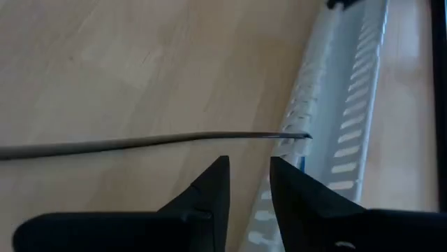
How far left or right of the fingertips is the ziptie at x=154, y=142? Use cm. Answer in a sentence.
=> Measured sideways from the fingers, the position of the ziptie at x=154, y=142 is 5.9 cm to the left.
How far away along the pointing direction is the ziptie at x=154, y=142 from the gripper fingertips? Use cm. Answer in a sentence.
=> The remaining forward travel before the fingers are even with the ziptie at x=154, y=142 is 5.0 cm.
